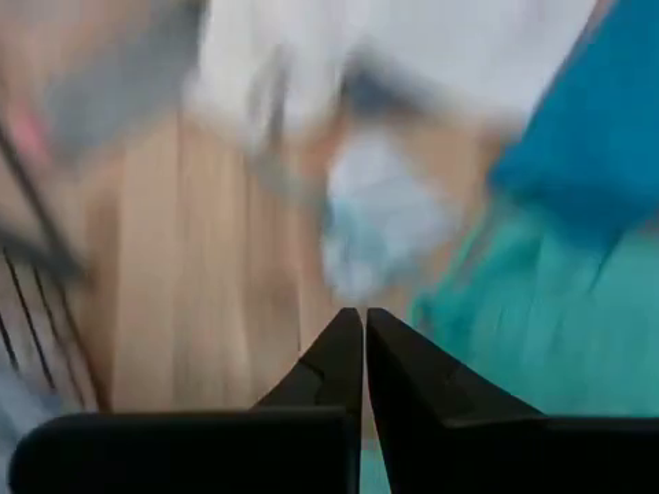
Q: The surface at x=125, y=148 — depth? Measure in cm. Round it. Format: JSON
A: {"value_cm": 36}
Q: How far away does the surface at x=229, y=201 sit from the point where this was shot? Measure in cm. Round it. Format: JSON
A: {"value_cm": 33}
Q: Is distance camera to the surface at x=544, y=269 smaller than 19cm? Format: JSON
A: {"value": false}
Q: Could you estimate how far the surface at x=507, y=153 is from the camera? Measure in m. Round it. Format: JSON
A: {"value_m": 0.30}
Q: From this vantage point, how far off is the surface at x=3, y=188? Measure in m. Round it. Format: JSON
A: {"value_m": 0.36}
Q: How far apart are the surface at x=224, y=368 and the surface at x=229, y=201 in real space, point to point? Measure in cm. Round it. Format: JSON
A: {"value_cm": 12}
